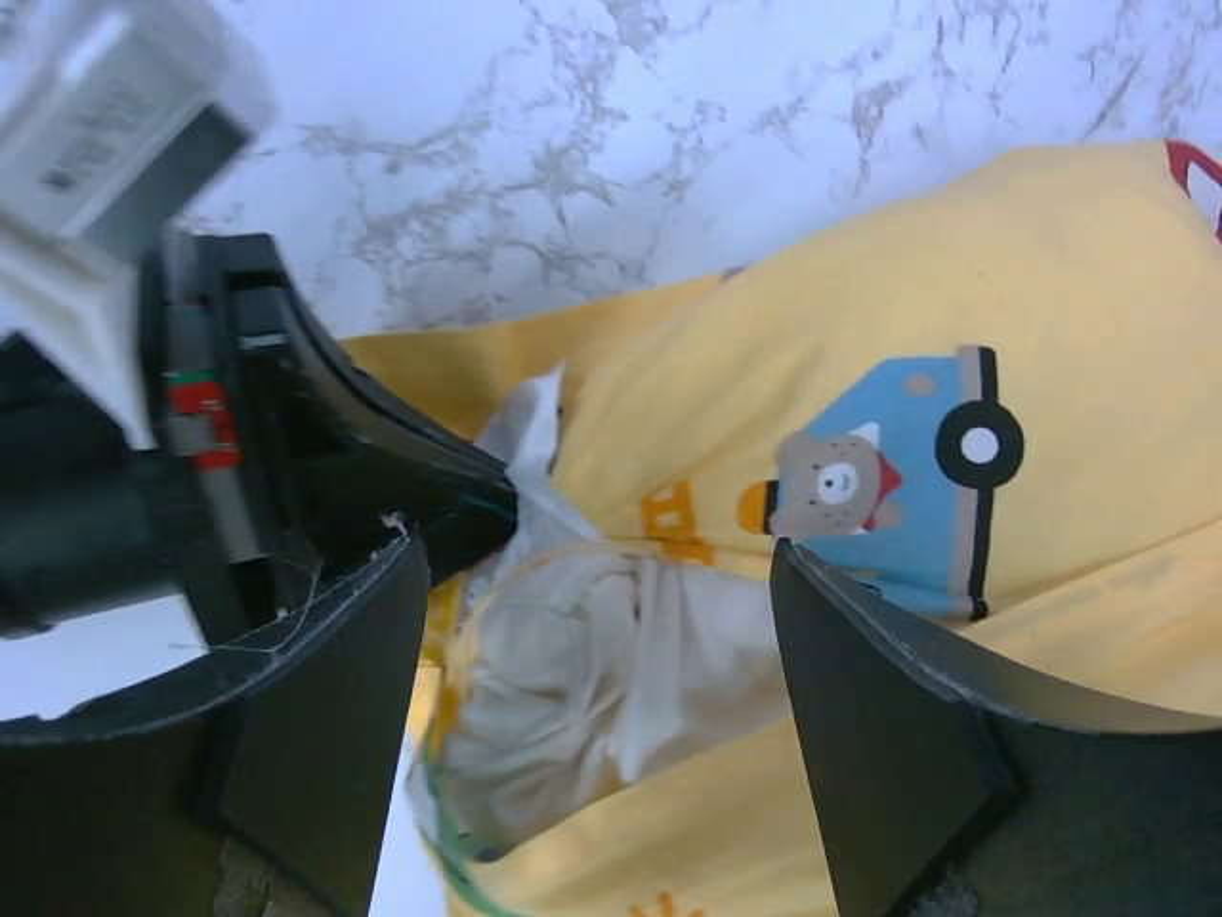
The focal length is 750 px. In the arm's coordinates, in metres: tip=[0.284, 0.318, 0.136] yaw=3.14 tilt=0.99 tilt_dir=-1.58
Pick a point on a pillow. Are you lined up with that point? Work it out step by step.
Pillow: pixel (554, 669)
Spot straight below the gripper: (596, 562)
Error right in the picture ≈ -0.011 m
Error up in the picture ≈ -0.027 m
Picture right, in the arm's axes = (cos(yaw), sin(yaw)) = (cos(3.14), sin(3.14)) = (-1.000, 0.002)
Picture up, in the arm's axes = (-sin(yaw), cos(yaw)) = (-0.002, -1.000)
Move = error right × picture right + error up × picture up = -0.011 × (-1.000, 0.002) + (-0.027) × (-0.002, -1.000) = (0.011, 0.027) m
New position = tip + move = (0.284, 0.318) + (0.011, 0.027) = (0.295, 0.345) m
Distance to move = √(0.011² + 0.027²) = 0.029 m
Lined up (within 0.02 m)? 0.029 ≥ 0.02, so no
